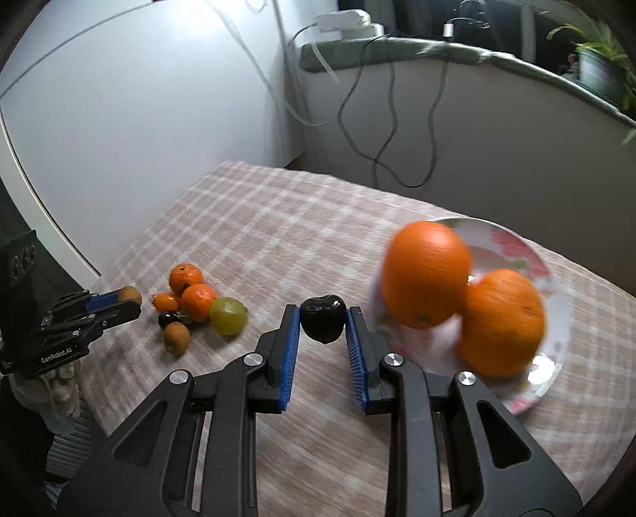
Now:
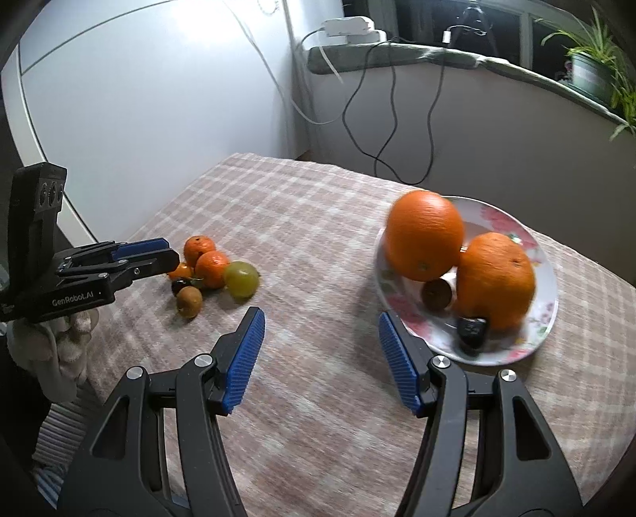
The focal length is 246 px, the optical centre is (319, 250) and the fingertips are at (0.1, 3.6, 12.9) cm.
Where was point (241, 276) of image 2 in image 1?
[226, 315]
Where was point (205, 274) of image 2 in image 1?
[190, 310]
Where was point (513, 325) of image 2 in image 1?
[518, 372]
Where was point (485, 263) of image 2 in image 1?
[495, 314]
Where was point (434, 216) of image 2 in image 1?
[436, 259]
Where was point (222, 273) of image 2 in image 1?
[208, 309]
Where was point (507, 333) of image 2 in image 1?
[510, 380]
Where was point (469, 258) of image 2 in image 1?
[477, 306]
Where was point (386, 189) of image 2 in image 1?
[386, 204]
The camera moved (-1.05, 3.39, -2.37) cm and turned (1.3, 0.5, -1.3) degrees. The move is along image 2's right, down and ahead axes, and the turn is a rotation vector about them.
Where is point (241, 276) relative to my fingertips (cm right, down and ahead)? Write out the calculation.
In image 1: (226, 315)
Lens distortion: too large to triangulate
Depth by eye ≈ 21.4 cm
Right of the camera ≈ -7.1 cm
Down from the camera ≈ 2.3 cm
Offset = (right, down, depth) − fingertips = (-7.1, 2.3, 21.4) − (0.1, 3.6, 12.9) = (-7.2, -1.3, 8.5) cm
Between the fingers? no
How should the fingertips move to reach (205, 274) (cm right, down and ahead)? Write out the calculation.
In image 1: (190, 310)
Lens distortion: too large to triangulate
Depth by eye ≈ 22.2 cm
Right of the camera ≈ -11.2 cm
Down from the camera ≈ 2.3 cm
Offset = (right, down, depth) − fingertips = (-11.2, 2.3, 22.2) − (0.1, 3.6, 12.9) = (-11.3, -1.3, 9.3) cm
Between the fingers? no
